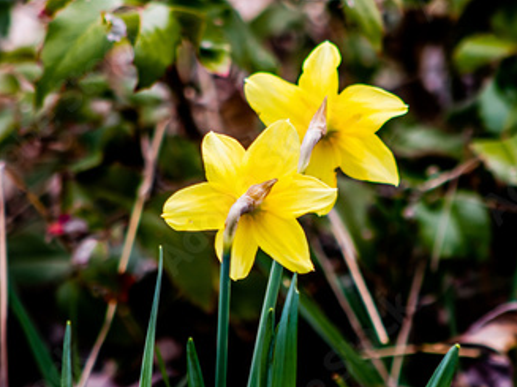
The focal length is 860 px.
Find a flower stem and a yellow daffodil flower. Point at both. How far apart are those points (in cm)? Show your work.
Flower stem: at (258, 360), depth ≈ 41.0 cm
Yellow daffodil flower: at (253, 199), depth ≈ 36.9 cm
Offset across the image ≈ 7.7 cm
Depth offset = 41.0 - 36.9 = 4.1 cm
Total distance = sqrt(offset across the image^2 + depth offset^2) = sqrt(7.7^2 + 4.1^2) = 8.7 cm
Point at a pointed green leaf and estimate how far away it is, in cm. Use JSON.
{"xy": [35, 345], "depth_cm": 50.0}
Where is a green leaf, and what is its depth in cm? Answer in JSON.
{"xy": [76, 40], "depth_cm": 50.3}
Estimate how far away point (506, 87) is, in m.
0.632
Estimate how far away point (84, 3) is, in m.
0.517
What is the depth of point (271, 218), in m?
0.383
